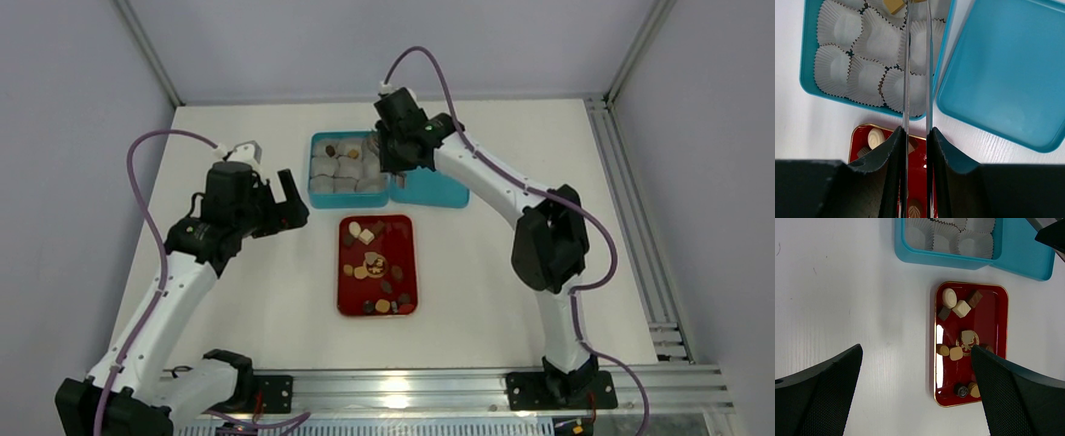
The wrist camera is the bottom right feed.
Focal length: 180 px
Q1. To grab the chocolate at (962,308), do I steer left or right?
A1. right

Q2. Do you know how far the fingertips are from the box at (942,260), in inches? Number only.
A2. 8.3

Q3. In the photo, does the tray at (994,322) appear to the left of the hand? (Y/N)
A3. N

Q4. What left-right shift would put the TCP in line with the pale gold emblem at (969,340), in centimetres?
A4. 10.1 right

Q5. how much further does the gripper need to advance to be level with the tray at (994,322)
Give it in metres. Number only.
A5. 0.172

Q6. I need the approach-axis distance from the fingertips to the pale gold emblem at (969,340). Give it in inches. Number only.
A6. 4.9

